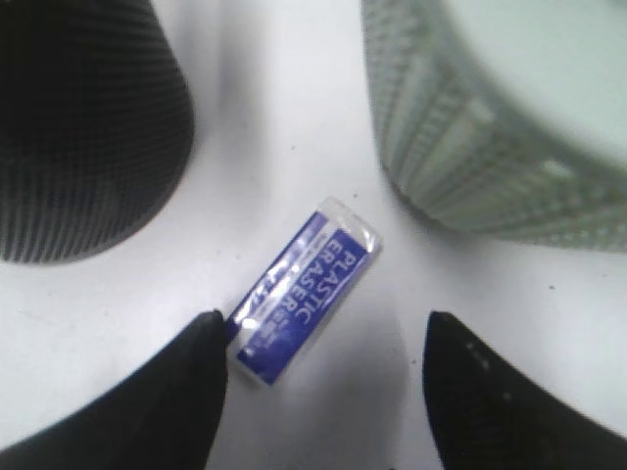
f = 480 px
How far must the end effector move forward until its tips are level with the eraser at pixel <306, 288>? Roughly 1.5 cm ahead of the tips.
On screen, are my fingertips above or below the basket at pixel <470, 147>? The fingertips appear below the basket at pixel <470, 147> in the image.
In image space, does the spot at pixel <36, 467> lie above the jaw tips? No.
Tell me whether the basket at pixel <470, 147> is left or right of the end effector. Right, as far as I can tell.
